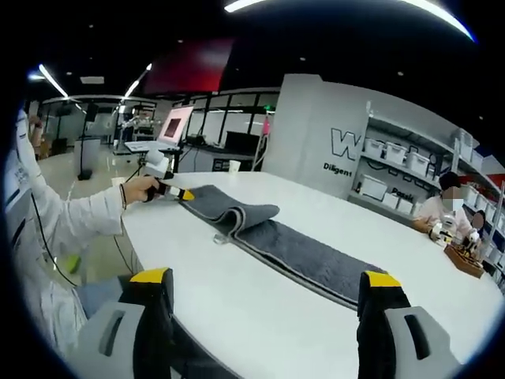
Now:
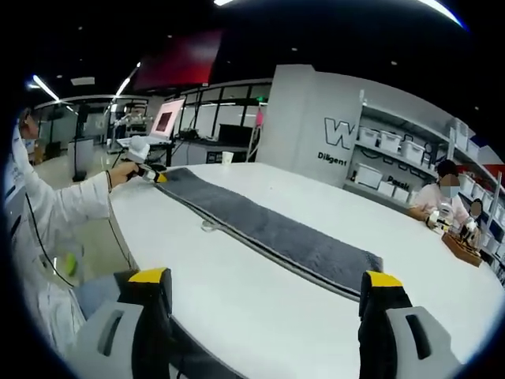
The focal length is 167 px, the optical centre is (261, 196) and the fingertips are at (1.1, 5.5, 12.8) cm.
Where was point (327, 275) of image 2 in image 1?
[337, 289]
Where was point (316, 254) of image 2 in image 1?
[325, 269]
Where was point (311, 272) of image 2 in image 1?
[321, 286]
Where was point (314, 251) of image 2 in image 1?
[324, 266]
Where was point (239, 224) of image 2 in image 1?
[250, 237]
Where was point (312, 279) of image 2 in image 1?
[322, 293]
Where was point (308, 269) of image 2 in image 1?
[318, 283]
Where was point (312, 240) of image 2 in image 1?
[321, 254]
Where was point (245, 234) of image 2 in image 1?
[257, 248]
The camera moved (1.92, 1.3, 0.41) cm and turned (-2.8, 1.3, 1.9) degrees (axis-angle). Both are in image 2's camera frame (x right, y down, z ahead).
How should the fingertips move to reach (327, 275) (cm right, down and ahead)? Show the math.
In image 1: (337, 289)
Lens distortion: too large to triangulate
Estimated depth ≈ 26.1 cm
Right of the camera ≈ 12.0 cm
Down from the camera ≈ 14.3 cm
From the fingertips = (right, down, depth) − fingertips = (12.0, 14.3, 26.1) − (1.1, 5.5, 12.8) = (10.9, 8.8, 13.3) cm
If I closed now, would that point be between the fingertips? no
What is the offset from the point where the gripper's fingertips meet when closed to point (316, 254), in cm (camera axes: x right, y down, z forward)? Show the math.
In image 1: (325, 269)
Lens distortion: too large to triangulate
Estimated depth ≈ 32.2 cm
Right of the camera ≈ 11.5 cm
Down from the camera ≈ 12.1 cm
From the fingertips = (right, down, depth) − fingertips = (11.5, 12.1, 32.2) − (1.1, 5.5, 12.8) = (10.4, 6.6, 19.4) cm
If I closed now, would that point be between the fingertips? no
